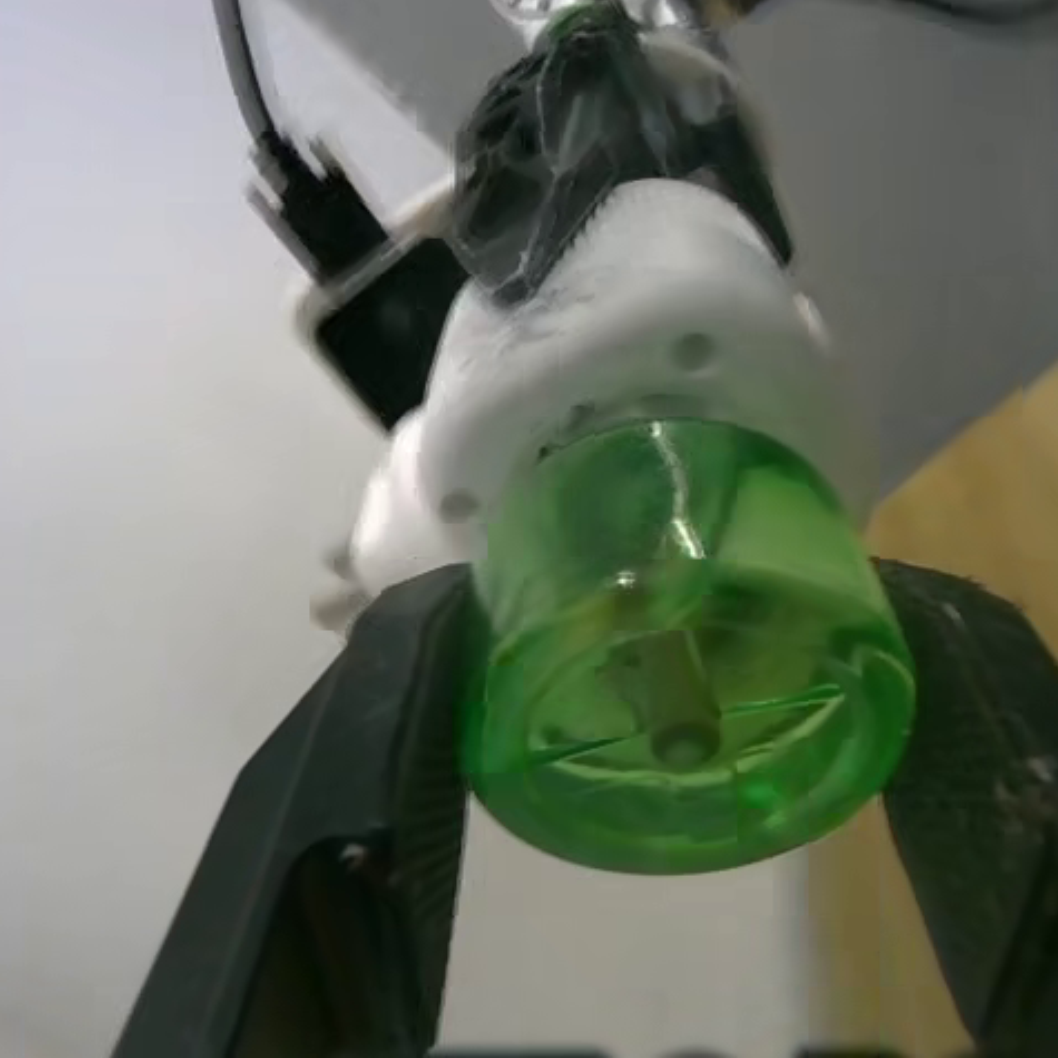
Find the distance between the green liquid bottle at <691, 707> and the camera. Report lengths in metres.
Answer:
0.081 metres
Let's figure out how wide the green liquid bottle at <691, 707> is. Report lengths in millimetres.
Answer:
36 millimetres
